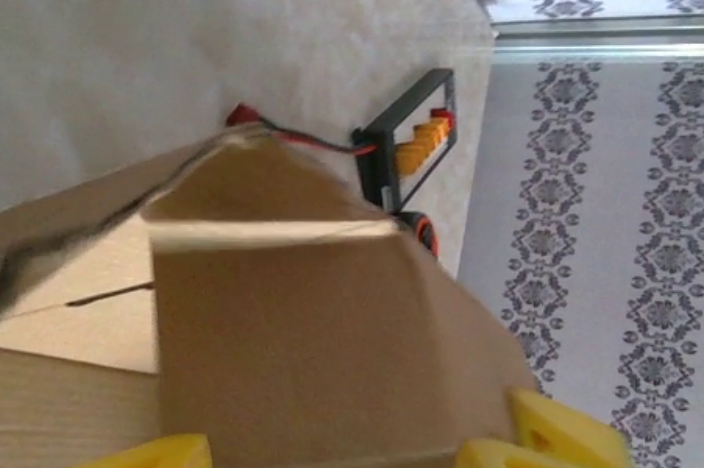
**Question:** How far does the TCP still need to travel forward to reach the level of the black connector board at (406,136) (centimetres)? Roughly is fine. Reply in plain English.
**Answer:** Measured along the approach axis, the fingertips are short of the black connector board at (406,136) by 37 cm.

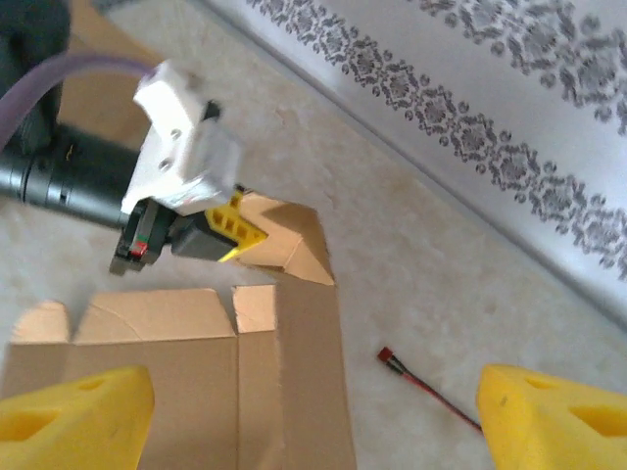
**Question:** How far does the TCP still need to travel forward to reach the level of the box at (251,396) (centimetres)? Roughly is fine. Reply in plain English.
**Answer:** Measured along the approach axis, the fingertips are short of the box at (251,396) by 20 cm.

